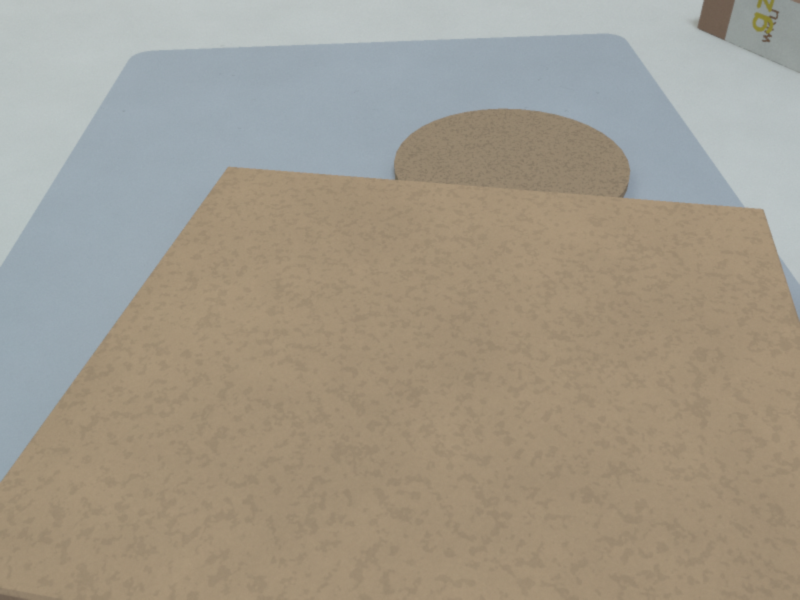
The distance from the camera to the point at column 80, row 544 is 0.141 m.
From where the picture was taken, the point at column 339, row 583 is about 0.134 m away.
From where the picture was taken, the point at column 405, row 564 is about 0.137 m away.
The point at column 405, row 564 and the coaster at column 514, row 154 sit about 0.187 m from each other.
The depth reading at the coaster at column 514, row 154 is 0.286 m.
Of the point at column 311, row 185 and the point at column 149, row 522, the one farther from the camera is the point at column 311, row 185.
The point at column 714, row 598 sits 0.130 m from the camera.
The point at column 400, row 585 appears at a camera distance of 0.133 m.
